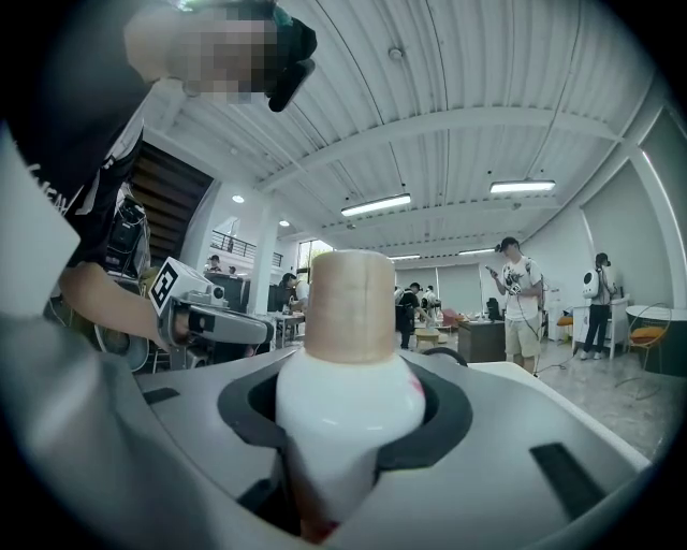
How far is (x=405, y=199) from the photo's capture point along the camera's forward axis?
2.325 meters

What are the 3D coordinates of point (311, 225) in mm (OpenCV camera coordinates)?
(-787, -1135, 3782)

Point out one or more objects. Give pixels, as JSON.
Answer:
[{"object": "person", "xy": [522, 297]}]

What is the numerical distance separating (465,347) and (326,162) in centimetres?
301.9

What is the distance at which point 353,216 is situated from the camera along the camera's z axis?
3674mm

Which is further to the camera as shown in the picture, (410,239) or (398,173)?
(410,239)

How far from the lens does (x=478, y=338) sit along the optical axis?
154.0 centimetres

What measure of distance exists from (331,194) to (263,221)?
1344 millimetres

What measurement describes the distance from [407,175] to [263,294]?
3033 mm

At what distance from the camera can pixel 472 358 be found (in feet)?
4.931

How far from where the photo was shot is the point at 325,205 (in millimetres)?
3276

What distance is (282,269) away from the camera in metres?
4.952

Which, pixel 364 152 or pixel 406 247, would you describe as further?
pixel 406 247

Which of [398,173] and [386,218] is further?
[386,218]

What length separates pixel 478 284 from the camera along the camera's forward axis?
4.666m

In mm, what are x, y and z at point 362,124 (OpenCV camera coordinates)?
(209, -1743, 1512)

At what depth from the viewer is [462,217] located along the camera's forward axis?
10.513 feet

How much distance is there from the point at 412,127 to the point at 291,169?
1.695 meters
